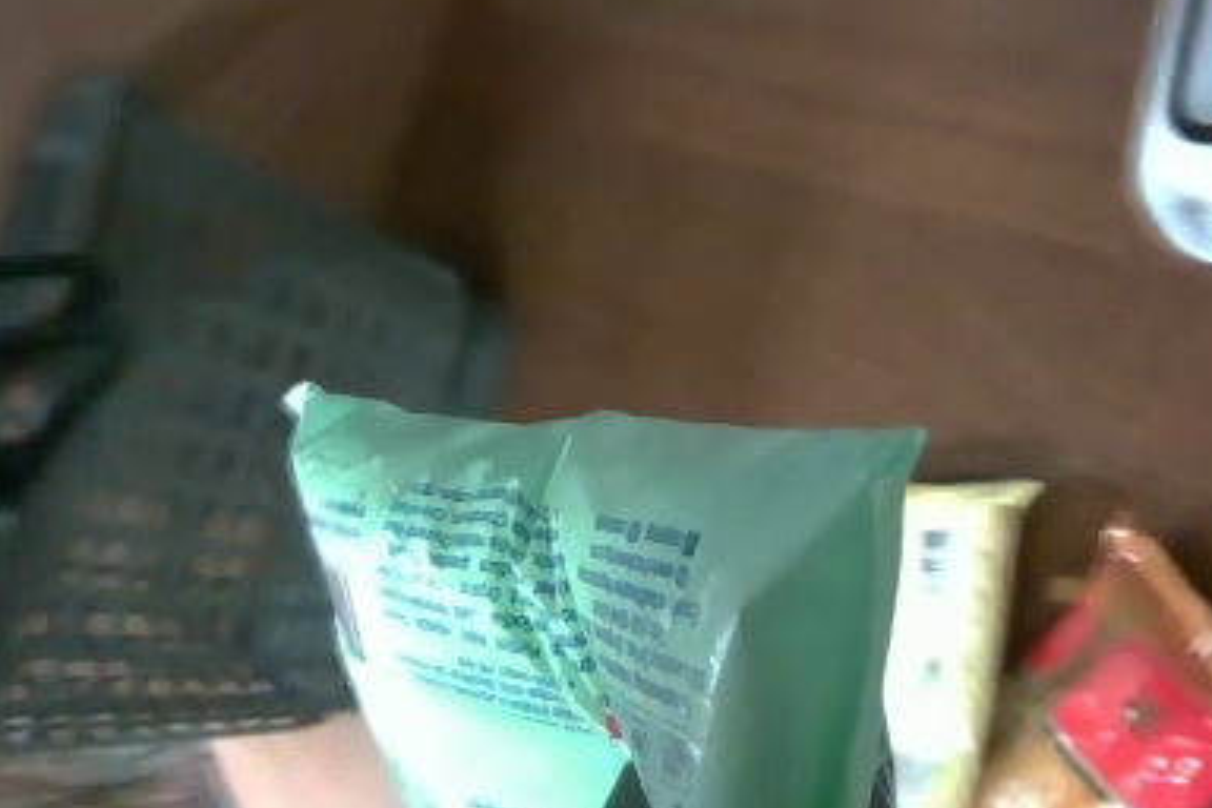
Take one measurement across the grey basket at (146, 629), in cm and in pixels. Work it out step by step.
Real span ≈ 35.1 cm
Edge pixels: (117, 743), (284, 186)
Span in the image = sqrt((284 - 117)^2 + (743 - 186)^2) = 581 px
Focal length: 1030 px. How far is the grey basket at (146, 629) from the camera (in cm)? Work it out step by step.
Distance from the camera = focal length * real span / span in the image = 1030 * 35.1 / 581 = 62.2 cm
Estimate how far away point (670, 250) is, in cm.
64.2
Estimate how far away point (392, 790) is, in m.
0.719
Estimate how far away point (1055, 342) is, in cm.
43.9
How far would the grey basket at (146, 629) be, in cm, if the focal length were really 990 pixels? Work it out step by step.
Distance from the camera = focal length * real span / span in the image = 990 * 35.1 / 581 = 59.8 cm
